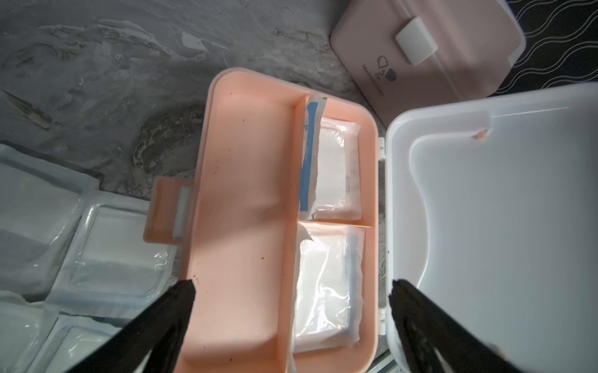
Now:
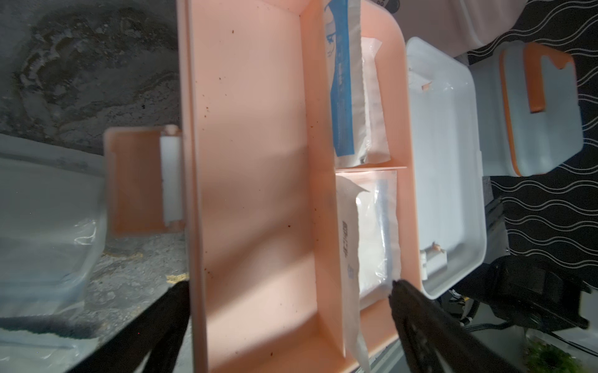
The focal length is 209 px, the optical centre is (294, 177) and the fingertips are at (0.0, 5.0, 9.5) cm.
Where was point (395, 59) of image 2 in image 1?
[369, 138]
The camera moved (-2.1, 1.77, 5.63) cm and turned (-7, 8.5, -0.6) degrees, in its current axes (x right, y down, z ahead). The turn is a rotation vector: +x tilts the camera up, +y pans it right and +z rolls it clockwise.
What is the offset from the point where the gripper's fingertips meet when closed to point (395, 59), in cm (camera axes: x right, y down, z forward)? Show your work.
Match in image 1: (369, 138)
Lens distortion: small, but non-square pixels can throw off triangulation
Depth by eye ~ 15.9 cm
Right of the camera ~ 7.7 cm
Down from the camera ~ -8.4 cm
From the fingertips = (right, down, depth) - fingertips = (7.7, -8.4, 15.9) - (0.0, 5.0, 9.5) = (7.7, -13.4, 6.4) cm
Between the fingers? no
